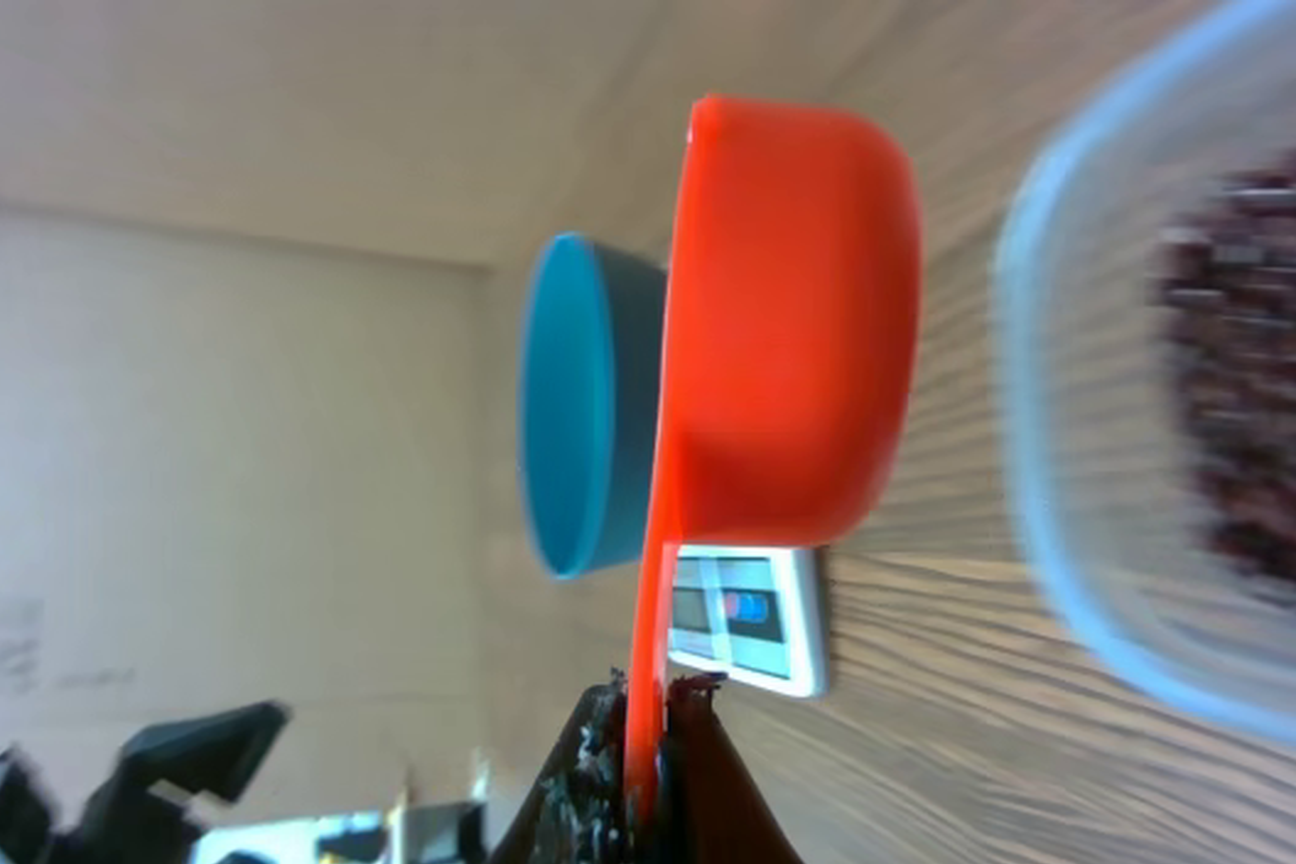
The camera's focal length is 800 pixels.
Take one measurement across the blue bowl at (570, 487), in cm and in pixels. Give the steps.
True span ≈ 14.6 cm
Edge pixels: (579, 576), (598, 243)
Span in pixels = √((598 − 579)² + (576 − 243)²) = 334 px
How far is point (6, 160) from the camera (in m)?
0.791
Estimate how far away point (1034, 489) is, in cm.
25.4
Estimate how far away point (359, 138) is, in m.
0.761
